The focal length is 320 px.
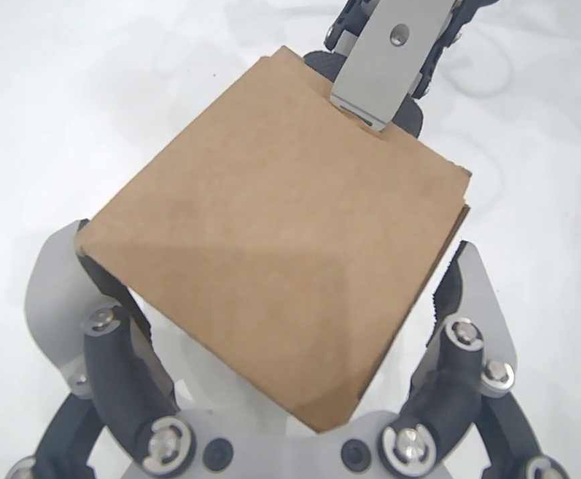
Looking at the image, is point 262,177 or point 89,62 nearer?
point 262,177

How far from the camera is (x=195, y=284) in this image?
3.21 inches

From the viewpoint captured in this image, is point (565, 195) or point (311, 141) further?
point (565, 195)

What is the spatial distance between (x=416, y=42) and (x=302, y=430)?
16.1 cm

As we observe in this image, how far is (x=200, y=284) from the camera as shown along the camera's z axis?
8.2 cm

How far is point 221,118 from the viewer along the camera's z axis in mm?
98

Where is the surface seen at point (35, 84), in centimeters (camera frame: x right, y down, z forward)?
(-15.0, -9.1, 17.9)

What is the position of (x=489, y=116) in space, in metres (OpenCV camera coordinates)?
(0.141, -0.087, 0.220)

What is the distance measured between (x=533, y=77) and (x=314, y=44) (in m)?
0.177

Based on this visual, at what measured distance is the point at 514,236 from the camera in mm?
196

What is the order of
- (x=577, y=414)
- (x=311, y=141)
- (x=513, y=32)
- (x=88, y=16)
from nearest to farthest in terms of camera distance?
(x=311, y=141) < (x=577, y=414) < (x=88, y=16) < (x=513, y=32)

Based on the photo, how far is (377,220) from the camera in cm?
9.6

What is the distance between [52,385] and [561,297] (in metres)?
0.275

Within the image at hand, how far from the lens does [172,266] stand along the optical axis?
0.269 feet

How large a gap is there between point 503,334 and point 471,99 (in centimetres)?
19.9

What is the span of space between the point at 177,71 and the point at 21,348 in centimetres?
17.0

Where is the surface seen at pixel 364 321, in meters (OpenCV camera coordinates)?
(0.020, 0.022, 0.088)

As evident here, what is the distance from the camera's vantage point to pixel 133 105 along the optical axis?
184 millimetres

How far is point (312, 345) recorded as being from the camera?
0.083 meters

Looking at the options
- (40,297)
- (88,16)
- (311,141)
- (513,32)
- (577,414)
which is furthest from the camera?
(513,32)

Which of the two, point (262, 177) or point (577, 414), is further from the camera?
point (577, 414)

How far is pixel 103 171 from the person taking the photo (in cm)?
17.1

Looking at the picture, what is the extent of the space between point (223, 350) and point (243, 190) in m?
0.042
